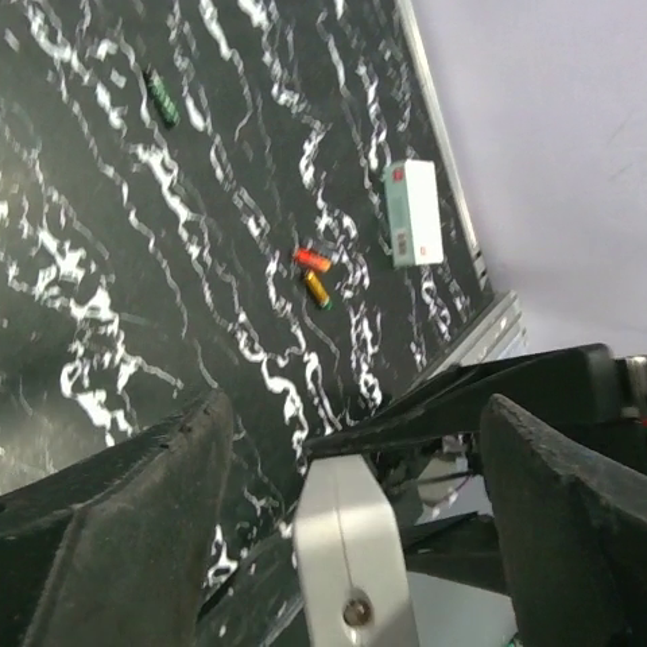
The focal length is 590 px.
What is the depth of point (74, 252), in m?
0.387
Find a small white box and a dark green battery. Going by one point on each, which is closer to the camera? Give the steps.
Small white box: at (410, 175), depth ≈ 63.4 cm
Dark green battery: at (157, 88), depth ≈ 43.3 cm
Compare the depths: 43.3 < 63.4
Closer to the camera: dark green battery
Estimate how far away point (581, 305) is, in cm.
81.3
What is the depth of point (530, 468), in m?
0.103
